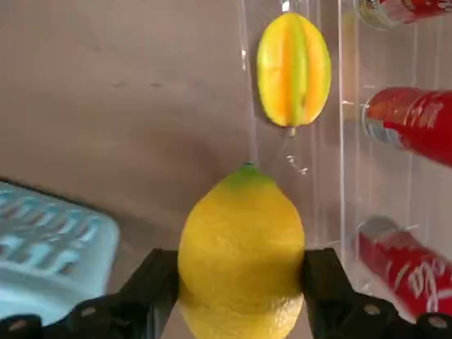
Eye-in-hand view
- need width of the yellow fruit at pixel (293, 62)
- About 2.7 in across.
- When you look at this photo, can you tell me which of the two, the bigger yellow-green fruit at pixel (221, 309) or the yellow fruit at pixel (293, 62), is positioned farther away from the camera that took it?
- That would be the yellow fruit.
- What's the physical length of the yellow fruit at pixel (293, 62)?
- Somewhere around 4.0 in.
